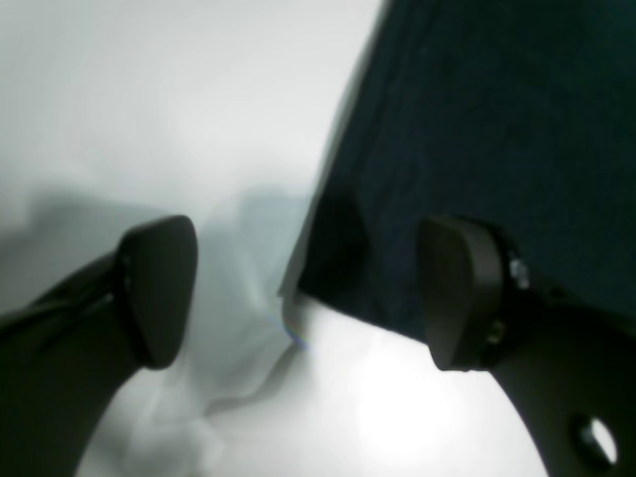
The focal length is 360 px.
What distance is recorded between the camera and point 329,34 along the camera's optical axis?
0.483ft

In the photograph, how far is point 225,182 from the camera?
127mm

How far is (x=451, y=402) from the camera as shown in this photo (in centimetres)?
14.1

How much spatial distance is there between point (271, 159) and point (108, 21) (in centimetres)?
7.3

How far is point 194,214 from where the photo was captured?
0.402ft

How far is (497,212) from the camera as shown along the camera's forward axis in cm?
16.1

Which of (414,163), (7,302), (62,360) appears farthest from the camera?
(414,163)

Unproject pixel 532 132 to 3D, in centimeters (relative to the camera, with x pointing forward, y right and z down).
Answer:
(17.4, 10.2, -5.1)

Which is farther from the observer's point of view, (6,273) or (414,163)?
(414,163)

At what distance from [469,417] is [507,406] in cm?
1.9

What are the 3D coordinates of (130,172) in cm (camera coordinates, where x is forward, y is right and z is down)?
(11.9, -6.2, -2.2)

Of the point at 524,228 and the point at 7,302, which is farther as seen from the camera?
the point at 524,228

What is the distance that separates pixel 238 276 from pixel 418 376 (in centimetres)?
7.9

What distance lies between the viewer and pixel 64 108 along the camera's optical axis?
116 millimetres

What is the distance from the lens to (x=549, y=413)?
68 millimetres

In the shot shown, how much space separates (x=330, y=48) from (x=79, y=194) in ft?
0.356

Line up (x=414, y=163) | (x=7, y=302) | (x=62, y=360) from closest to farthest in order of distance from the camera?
(x=62, y=360) < (x=7, y=302) < (x=414, y=163)

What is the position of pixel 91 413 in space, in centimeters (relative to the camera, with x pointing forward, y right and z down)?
(6.8, -4.4, 3.4)

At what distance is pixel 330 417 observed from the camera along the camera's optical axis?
12.7 centimetres

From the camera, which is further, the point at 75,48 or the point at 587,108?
the point at 587,108

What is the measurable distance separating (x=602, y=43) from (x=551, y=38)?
37mm

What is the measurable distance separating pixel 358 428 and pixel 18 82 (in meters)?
0.164

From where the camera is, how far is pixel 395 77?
0.153 meters
